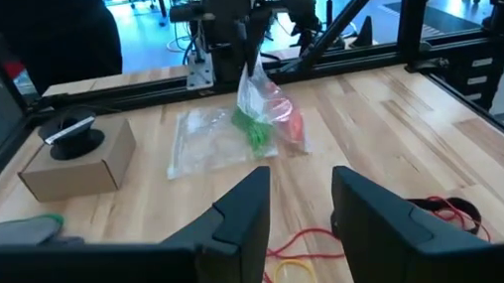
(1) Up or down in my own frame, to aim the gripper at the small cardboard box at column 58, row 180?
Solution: Down.
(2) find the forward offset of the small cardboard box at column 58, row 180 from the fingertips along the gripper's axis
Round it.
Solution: 10 inches.
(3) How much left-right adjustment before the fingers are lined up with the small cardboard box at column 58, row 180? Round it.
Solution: Left 11 inches.
